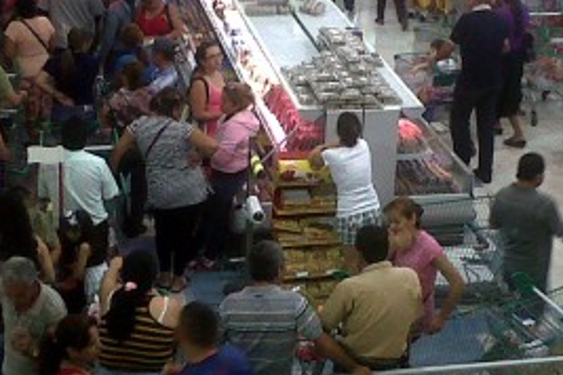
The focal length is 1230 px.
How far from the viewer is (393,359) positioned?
5820 millimetres

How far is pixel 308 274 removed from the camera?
779 centimetres

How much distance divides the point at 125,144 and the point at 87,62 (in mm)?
2033

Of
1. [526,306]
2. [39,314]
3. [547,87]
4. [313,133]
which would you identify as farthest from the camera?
[547,87]

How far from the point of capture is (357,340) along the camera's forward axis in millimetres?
5770

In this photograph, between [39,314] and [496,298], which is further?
[496,298]

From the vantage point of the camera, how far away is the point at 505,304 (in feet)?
21.9

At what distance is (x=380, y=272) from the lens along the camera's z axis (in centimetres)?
569

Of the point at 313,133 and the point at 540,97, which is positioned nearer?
the point at 313,133

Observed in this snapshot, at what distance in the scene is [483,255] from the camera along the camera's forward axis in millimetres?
7890

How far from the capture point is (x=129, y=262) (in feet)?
17.8

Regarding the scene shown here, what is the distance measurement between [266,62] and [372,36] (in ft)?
15.9

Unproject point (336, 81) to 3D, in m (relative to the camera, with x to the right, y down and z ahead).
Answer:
(0.37, -0.72, 8.28)

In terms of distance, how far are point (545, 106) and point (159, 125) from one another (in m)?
5.64

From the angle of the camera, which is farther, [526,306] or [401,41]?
[401,41]

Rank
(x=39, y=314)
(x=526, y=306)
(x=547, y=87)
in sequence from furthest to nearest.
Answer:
(x=547, y=87)
(x=526, y=306)
(x=39, y=314)

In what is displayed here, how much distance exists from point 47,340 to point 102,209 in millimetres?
2038

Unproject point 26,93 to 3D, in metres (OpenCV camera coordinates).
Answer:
(-1.92, -0.71, 9.27)

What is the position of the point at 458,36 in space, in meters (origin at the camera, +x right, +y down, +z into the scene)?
(1.43, -1.22, 9.80)

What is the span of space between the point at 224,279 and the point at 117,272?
7.90 ft

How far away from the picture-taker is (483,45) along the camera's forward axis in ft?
32.1

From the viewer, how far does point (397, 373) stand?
5.48 meters

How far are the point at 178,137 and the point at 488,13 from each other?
337 cm
